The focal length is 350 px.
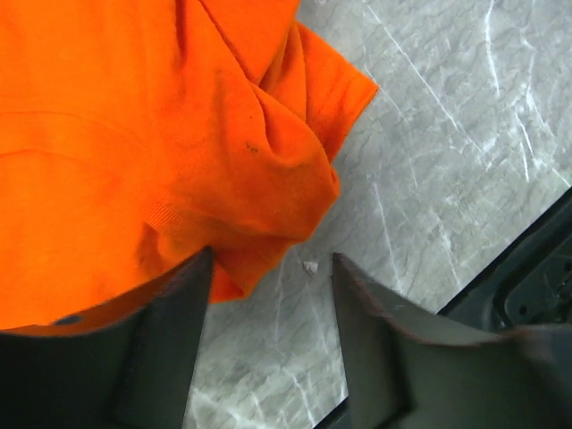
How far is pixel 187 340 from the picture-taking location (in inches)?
4.48

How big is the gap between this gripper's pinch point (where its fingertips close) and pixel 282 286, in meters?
0.040

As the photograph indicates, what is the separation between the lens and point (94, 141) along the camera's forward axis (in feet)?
0.442

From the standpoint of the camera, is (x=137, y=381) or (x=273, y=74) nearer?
(x=137, y=381)

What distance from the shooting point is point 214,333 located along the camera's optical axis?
0.178 metres

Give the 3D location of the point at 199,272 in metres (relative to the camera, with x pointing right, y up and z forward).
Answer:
(-0.031, -0.020, 0.129)

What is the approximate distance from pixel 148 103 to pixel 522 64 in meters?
0.213

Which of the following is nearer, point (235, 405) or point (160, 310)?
point (160, 310)

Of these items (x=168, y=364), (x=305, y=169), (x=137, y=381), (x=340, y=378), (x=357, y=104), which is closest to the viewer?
(x=137, y=381)

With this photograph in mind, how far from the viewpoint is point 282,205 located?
131 mm

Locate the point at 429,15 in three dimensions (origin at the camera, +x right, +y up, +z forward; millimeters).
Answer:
(80, 111, 190)

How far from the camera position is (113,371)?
0.067 meters

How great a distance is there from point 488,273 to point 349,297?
0.146 m

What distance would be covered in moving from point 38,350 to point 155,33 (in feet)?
0.314

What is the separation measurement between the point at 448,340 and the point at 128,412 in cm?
6.7

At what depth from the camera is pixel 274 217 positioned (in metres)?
0.132

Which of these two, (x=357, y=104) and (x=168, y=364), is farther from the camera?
(x=357, y=104)

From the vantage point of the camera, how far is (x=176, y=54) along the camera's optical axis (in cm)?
10.8

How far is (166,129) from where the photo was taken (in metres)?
0.110

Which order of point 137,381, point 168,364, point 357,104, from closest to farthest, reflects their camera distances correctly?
1. point 137,381
2. point 168,364
3. point 357,104

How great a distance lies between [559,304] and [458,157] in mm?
112

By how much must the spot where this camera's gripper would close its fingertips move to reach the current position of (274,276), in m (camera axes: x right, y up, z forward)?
(0.001, -0.013, 0.033)

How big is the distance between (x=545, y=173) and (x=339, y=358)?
170 millimetres

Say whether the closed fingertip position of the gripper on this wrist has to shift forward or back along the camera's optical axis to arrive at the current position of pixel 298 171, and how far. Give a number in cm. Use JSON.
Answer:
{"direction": "back", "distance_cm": 2.2}

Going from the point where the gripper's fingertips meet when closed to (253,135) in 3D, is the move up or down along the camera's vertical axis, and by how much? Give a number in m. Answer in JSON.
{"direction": "up", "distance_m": 0.045}

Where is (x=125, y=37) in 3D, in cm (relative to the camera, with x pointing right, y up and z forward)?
(-5.1, 5.8, 11.2)

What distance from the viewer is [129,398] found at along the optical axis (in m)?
0.073
